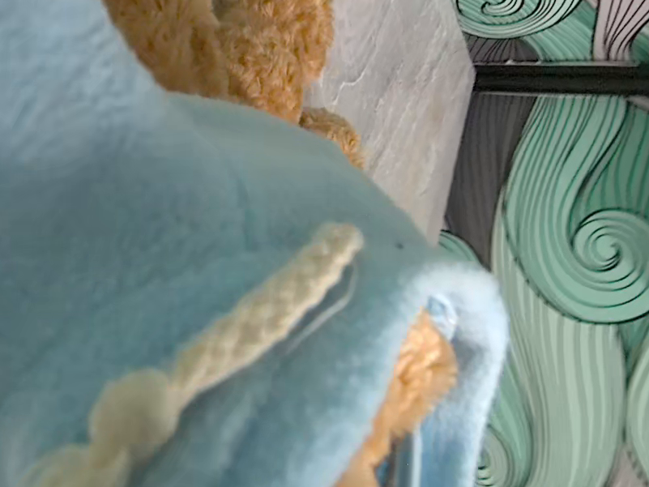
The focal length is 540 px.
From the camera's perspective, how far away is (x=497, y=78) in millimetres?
851

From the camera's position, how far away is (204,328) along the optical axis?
0.069 m

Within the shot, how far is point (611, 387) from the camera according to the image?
2.425 feet

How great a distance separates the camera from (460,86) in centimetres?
75.3

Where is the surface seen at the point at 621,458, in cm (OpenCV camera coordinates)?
(33.3, 22.6, 72.0)

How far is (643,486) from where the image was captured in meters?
0.708

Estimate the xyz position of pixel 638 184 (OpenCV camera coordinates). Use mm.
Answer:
(395, -76, 777)

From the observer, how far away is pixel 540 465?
0.747 m

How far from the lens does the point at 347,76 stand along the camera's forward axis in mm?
447

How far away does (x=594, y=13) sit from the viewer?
0.716m

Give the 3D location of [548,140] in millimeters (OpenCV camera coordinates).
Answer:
(308, -140, 827)

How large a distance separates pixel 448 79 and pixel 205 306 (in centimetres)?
67.6

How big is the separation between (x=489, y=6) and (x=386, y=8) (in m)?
0.302

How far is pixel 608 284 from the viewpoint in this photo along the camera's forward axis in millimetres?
765

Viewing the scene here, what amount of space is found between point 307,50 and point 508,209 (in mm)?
646
